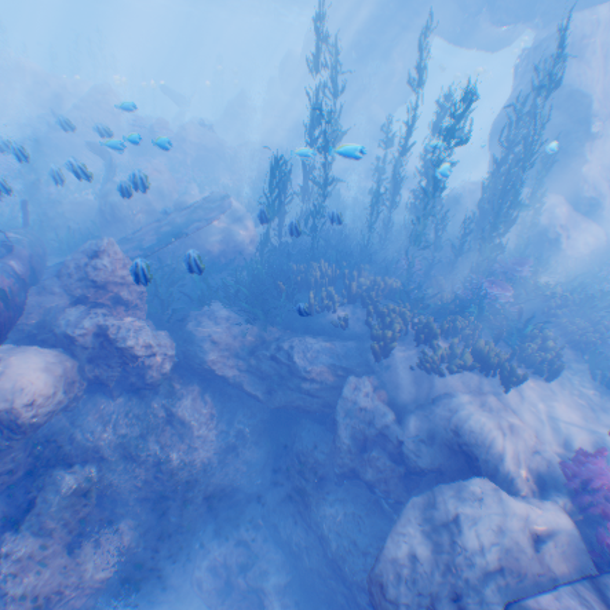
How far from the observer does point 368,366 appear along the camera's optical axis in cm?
1132

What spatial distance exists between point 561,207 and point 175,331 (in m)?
16.2

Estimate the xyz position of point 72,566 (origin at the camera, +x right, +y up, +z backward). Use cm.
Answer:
(-487, -548, -906)

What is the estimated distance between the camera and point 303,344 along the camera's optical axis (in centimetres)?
1153

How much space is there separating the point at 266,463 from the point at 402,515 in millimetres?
5411

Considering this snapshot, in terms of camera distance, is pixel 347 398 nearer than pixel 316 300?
Yes

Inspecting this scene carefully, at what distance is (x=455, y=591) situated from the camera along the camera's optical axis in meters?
6.80

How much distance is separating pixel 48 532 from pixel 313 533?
20.5 ft

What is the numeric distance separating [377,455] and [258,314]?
4898 mm

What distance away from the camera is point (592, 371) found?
12.3 meters

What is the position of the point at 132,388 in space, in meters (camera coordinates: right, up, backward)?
(-4.20, -2.06, -10.66)

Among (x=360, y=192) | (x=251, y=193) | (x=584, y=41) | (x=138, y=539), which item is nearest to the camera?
(x=138, y=539)

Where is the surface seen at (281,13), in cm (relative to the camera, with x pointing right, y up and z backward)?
(-264, 3239, -4970)

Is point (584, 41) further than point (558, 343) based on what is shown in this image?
Yes

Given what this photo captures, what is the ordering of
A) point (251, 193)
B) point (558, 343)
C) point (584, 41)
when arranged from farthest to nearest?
point (251, 193) → point (584, 41) → point (558, 343)

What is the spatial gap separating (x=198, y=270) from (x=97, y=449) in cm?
483

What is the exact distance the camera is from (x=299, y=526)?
11917mm

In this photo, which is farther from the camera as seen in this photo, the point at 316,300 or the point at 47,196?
the point at 47,196

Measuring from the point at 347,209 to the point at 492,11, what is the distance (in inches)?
464

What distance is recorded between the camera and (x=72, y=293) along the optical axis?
10.3 metres

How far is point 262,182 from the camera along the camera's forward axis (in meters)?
25.1

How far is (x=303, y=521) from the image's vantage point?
11.8 meters

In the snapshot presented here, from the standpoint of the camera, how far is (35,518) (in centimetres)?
852
